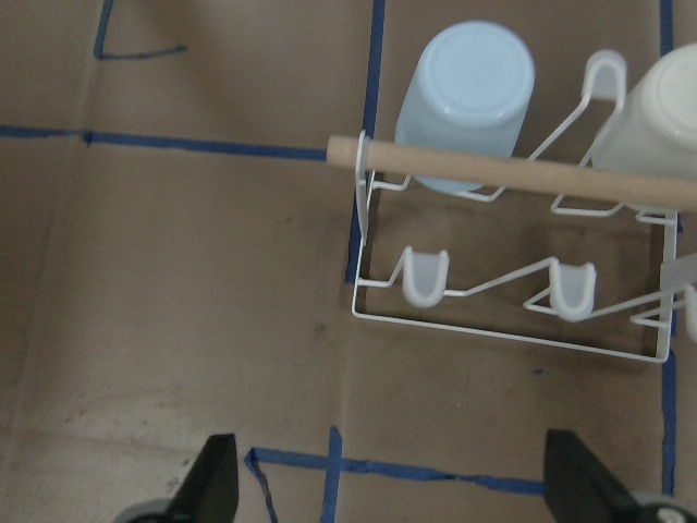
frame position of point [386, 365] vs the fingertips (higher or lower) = higher
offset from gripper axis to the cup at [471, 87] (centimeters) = 4.5 to the right, then 13.1 up
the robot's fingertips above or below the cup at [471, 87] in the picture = below
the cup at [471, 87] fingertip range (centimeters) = 17.0
